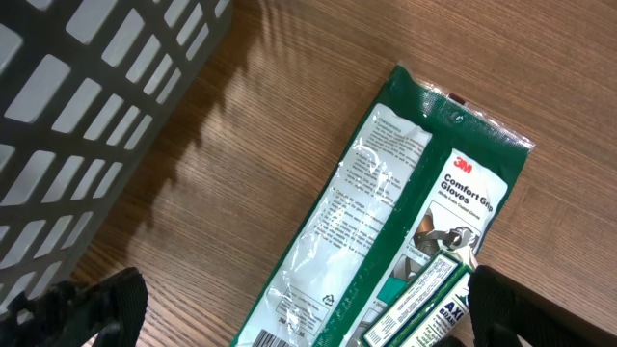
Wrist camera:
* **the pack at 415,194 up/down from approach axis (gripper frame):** Down 4.8 centimetres.
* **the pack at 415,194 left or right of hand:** Right.
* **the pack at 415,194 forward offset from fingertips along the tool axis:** 13.9 centimetres.
